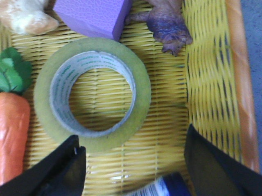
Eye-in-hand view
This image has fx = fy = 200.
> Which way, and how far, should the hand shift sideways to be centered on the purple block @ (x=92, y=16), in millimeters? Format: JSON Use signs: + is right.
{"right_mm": -39}
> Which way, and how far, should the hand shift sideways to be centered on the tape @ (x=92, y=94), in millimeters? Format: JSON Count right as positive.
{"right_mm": -50}
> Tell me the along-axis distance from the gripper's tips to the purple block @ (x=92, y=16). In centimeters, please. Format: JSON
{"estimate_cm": 10.9}
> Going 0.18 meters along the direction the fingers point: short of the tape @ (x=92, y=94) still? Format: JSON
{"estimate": false}
